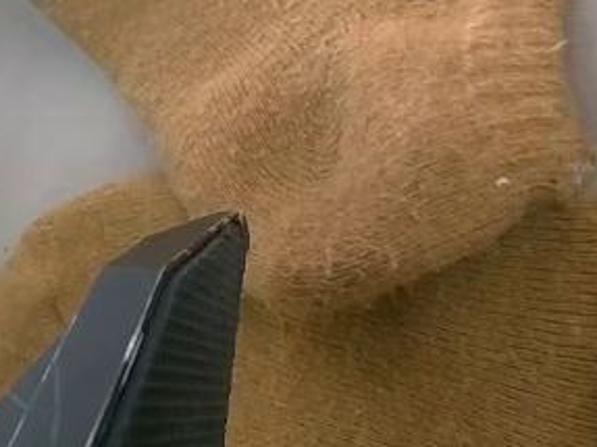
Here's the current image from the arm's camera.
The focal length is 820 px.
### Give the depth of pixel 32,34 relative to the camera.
About 0.206 m.

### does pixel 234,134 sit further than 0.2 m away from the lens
No.

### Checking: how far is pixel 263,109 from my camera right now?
About 0.125 m.

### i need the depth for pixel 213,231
About 0.090 m.

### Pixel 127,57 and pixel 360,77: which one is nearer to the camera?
Pixel 360,77.

